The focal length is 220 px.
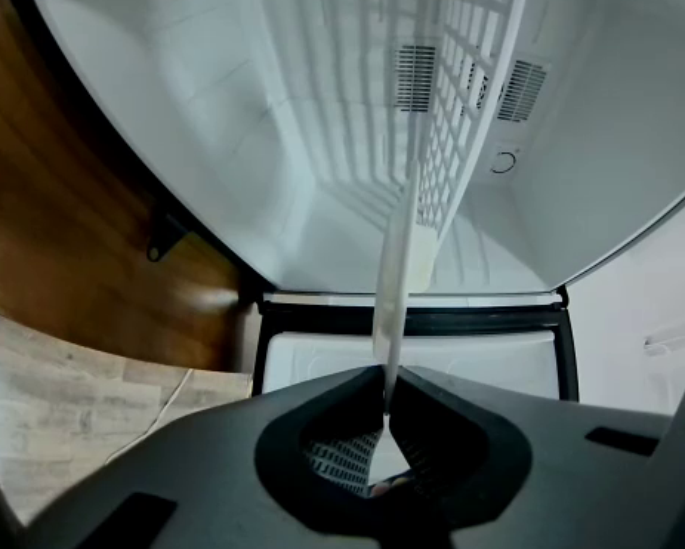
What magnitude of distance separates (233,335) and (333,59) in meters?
0.357

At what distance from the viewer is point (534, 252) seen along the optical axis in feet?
0.894

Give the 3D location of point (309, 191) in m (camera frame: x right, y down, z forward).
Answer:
(-0.060, -0.145, 0.381)

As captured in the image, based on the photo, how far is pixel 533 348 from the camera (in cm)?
23.9

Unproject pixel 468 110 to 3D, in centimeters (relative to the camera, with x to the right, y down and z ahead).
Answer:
(8.1, -11.3, 11.4)

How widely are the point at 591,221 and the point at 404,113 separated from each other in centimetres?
28.3

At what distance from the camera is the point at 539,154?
232 mm

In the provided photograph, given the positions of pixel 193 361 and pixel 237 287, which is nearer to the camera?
pixel 193 361

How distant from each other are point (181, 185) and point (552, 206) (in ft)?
1.414

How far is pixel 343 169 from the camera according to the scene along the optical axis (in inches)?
14.12

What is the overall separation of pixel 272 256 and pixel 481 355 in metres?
0.311

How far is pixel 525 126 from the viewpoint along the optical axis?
0.222 meters

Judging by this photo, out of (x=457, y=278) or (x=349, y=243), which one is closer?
(x=457, y=278)

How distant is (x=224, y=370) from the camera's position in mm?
264

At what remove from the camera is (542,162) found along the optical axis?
23.0 cm

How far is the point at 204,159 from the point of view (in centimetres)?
16.3
